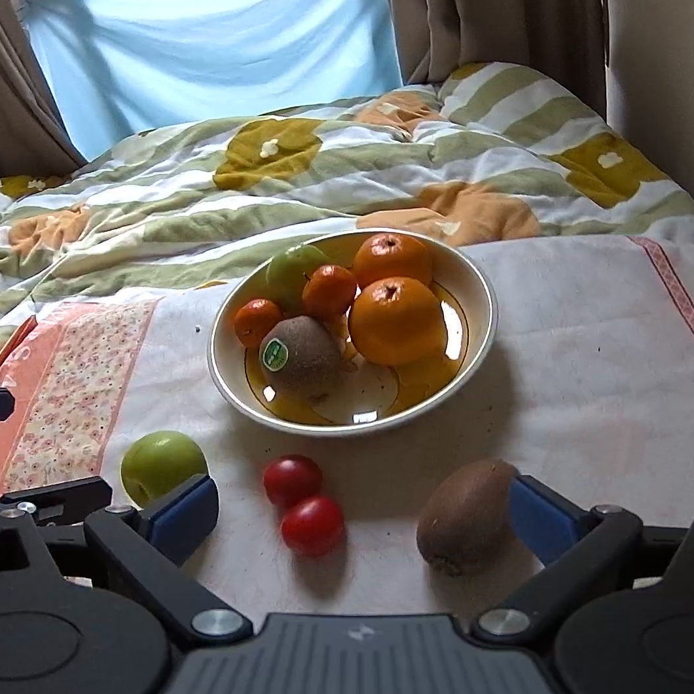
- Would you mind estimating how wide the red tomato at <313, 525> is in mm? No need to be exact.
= 35
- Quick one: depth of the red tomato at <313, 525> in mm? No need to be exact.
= 246
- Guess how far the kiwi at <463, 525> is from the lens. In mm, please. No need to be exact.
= 218
